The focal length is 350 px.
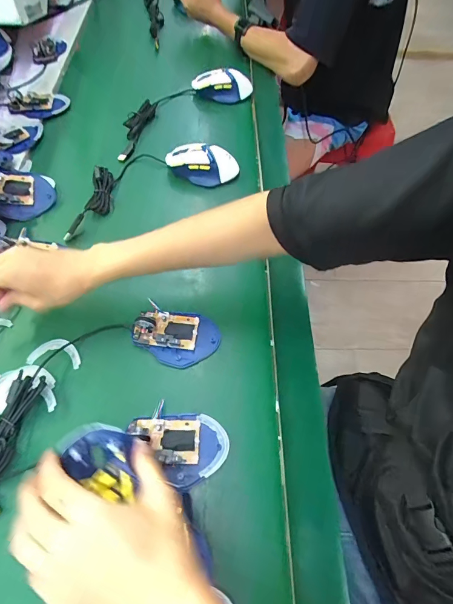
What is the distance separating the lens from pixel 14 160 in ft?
1.931

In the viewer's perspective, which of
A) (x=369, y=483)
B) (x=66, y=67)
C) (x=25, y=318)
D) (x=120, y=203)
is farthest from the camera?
(x=66, y=67)

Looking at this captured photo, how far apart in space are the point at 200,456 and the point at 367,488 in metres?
0.198

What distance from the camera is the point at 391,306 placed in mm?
1219

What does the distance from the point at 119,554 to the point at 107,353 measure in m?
0.255

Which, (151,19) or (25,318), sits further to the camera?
(151,19)

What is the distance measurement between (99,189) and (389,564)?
2.031ft

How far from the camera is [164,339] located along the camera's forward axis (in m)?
0.433

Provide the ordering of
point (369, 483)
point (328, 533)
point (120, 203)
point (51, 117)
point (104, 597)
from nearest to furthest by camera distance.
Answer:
point (104, 597) → point (328, 533) → point (369, 483) → point (120, 203) → point (51, 117)

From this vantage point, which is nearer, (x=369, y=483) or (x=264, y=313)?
(x=369, y=483)

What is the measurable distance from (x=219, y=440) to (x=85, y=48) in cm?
96.9

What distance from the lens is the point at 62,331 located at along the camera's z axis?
0.462m

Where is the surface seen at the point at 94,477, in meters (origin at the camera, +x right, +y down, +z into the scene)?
(-0.114, 0.151, 0.302)

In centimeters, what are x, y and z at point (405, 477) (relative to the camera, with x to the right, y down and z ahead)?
(18.9, 18.6, 37.1)

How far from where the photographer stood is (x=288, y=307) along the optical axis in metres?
0.454

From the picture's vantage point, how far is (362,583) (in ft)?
1.217

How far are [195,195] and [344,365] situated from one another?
3.009 feet

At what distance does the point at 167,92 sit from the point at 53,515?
3.195ft

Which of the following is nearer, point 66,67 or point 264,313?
point 264,313

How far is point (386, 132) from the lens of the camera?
1.056 m

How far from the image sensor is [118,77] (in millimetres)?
911

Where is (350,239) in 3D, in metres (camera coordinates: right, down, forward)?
(0.111, -0.056, 0.316)

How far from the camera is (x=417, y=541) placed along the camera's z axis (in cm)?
34.7
